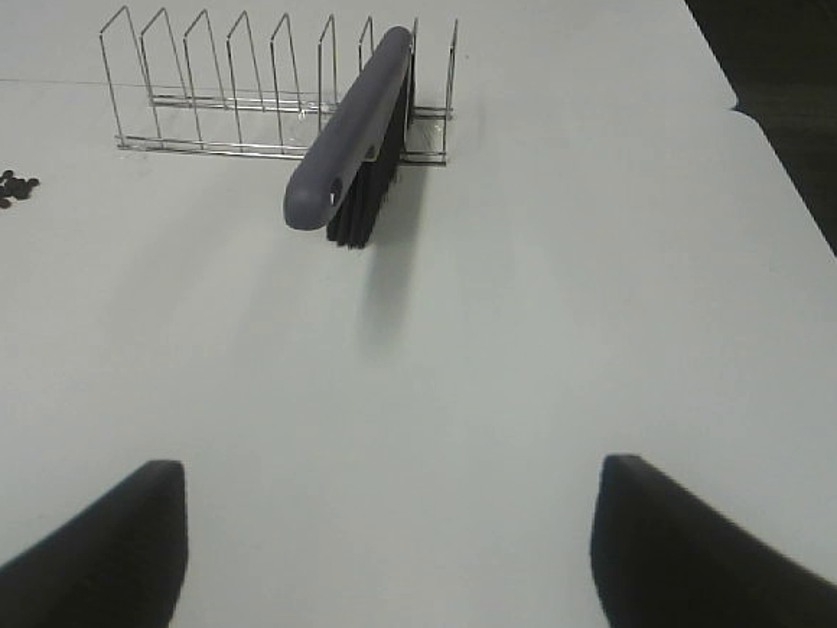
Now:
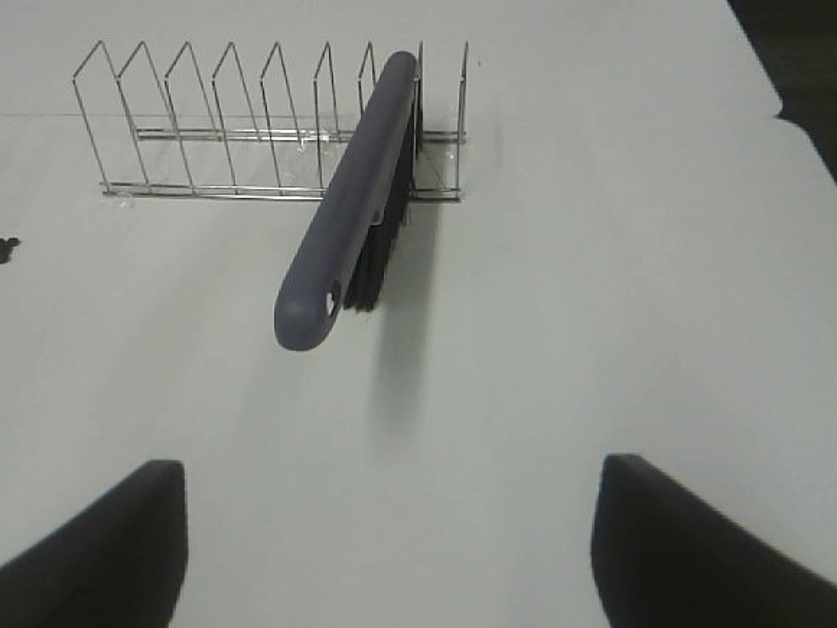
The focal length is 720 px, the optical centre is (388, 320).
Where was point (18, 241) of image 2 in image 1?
[38, 182]
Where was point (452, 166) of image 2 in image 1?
[440, 137]
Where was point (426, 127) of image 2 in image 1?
[417, 102]
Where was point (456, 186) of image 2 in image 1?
[443, 151]
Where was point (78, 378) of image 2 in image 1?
[93, 293]
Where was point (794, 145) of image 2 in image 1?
[751, 136]
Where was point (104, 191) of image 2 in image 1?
[119, 144]
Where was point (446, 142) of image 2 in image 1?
[435, 117]
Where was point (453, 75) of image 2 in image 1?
[444, 66]
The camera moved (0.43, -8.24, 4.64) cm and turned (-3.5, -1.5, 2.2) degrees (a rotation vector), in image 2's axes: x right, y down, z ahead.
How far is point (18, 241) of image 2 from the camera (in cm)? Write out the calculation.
Match in image 1: (38, 182)
Lens distortion: small
Corrected for the turn = (38, 182) rotated by (3.5, 1.5, -2.2) degrees = (51, 151)
Parallax in y = 151 - 241 = -90 px
Pixels from centre = 151 - 320 = -169 px
Depth = (focal length · move down - pixels from centre · move ahead) / parallax = (720 · (-8.24) - (-169) · 4.64) / (-90) = (-5932.8 - (-784.16)) / (-90) = -5148.64 / (-90) = 57.2 cm
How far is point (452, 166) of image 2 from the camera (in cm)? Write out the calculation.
Match in image 1: (440, 137)
Lens distortion: small
Corrected for the turn = (440, 137) rotated by (3.5, 1.5, -2.2) degrees = (452, 87)
Parallax in y = 87 - 166 = -79 px
Pixels from centre = 87 - 320 = -233 px
Depth = (focal length · move down - pixels from centre · move ahead) / parallax = (720 · (-8.24) - (-233) · 4.64) / (-79) = (-5932.8 - (-1081.12)) / (-79) = -4851.68 / (-79) = 61.4 cm
